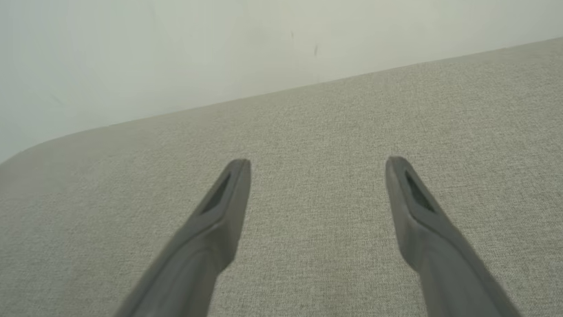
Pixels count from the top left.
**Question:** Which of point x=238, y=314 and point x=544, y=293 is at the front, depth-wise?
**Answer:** Point x=544, y=293

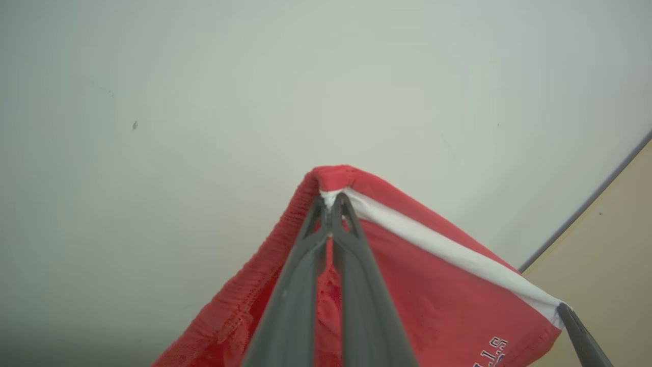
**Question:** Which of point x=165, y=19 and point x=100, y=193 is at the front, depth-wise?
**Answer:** Point x=165, y=19

